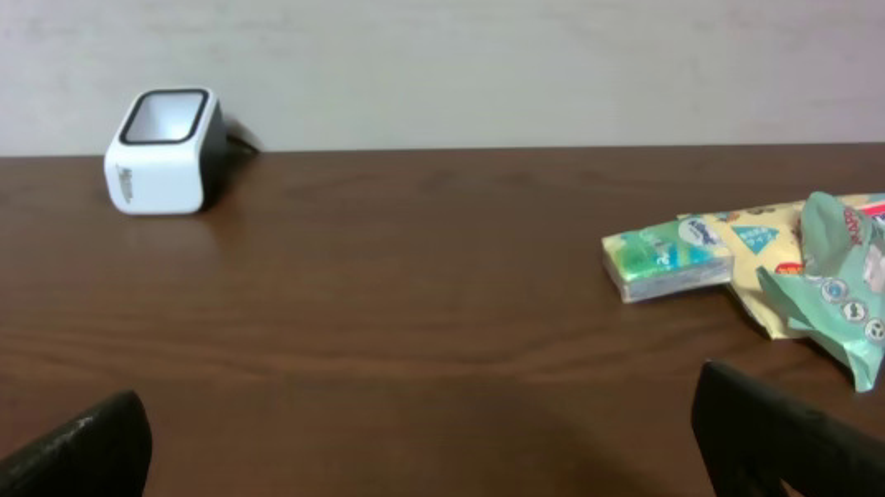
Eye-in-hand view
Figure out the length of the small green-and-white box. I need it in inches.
3.1in
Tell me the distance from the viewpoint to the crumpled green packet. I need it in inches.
12.5in
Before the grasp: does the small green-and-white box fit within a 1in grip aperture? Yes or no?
no
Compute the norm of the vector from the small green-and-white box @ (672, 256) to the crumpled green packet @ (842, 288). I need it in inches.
3.7in
